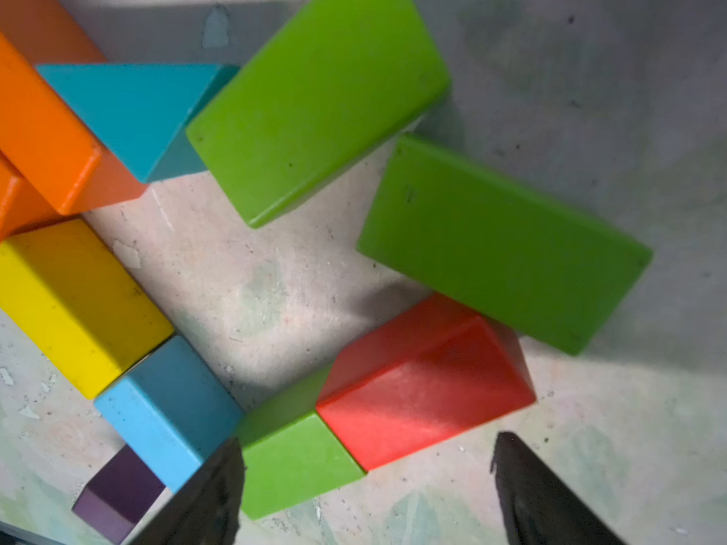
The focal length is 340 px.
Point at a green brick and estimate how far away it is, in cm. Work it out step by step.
Pixel: (522, 257)
Opposite edges: (378, 191), (618, 303)
Apparent size = sqrt((618 - 378)^2 + (303 - 191)^2) = 265 px
Physical size ≈ 6.0 cm
Depth = focal length * physical size / apparent size = 340 * 6.0 / 265 = 7.7 cm
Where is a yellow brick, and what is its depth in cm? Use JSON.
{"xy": [54, 278], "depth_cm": 12.2}
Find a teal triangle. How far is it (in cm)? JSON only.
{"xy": [136, 104], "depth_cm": 8.6}
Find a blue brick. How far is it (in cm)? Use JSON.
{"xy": [170, 406], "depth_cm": 13.2}
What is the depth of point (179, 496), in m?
0.071
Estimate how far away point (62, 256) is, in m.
0.128
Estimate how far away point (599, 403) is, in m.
0.116
